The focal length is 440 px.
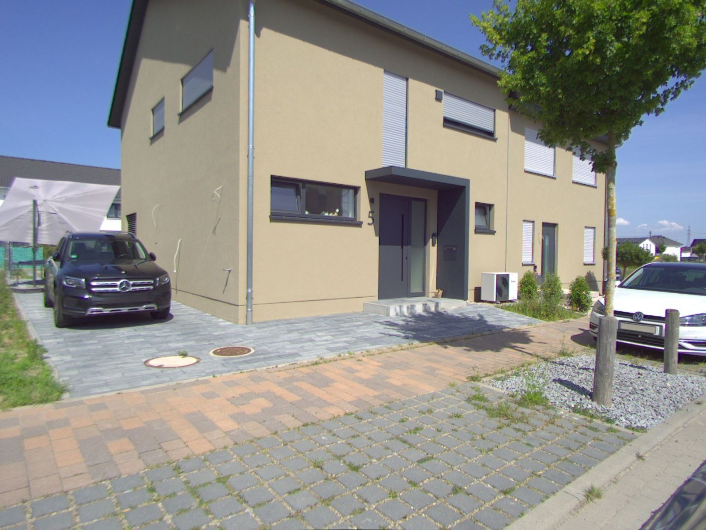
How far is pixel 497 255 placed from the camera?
12.9m

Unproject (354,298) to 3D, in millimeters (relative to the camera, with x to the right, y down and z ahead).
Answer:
(34, 718, 9693)

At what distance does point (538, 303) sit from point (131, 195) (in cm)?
1365

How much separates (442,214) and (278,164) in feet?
15.3

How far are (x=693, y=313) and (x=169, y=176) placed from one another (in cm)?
1159

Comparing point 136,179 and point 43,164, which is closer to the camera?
point 136,179

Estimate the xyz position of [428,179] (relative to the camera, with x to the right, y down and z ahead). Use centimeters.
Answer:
(173, -189, 1004)

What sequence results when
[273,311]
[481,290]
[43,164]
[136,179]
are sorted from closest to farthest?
[273,311] < [481,290] < [136,179] < [43,164]

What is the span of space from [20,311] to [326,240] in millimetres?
6728

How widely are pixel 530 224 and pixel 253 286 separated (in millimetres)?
9650

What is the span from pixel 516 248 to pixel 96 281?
441 inches

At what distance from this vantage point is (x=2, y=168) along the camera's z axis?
119 feet

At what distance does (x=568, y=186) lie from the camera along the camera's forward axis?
15.3 meters

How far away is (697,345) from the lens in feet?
20.7

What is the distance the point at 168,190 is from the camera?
11.7m

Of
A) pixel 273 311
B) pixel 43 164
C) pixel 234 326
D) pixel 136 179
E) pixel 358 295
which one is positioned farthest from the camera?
pixel 43 164

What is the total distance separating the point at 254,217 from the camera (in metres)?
8.17

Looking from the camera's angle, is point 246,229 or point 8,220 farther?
point 8,220

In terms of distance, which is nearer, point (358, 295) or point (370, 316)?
point (370, 316)

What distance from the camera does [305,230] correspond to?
8.84m

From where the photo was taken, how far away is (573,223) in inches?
617

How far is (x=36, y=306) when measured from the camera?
9.57 metres

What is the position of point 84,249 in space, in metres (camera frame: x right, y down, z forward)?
(-5.74, -0.31, 9.33)
